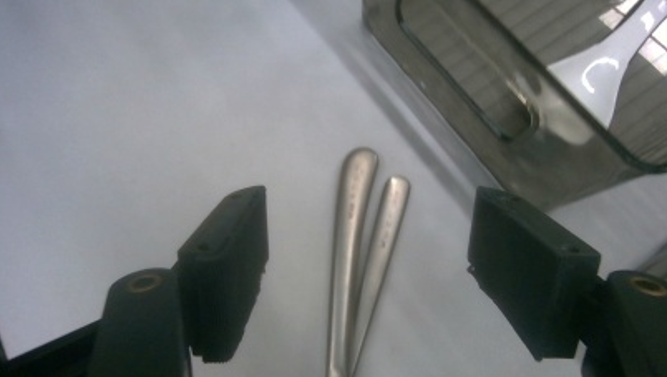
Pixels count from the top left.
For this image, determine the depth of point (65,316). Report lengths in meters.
roughly 0.178 meters
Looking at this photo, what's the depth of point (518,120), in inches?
roughly 7.5 inches
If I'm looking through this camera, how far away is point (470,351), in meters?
roughly 0.164 meters
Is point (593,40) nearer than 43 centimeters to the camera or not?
yes
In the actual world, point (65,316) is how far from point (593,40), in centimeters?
roughly 31.6 centimeters
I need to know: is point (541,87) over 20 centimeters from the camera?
no
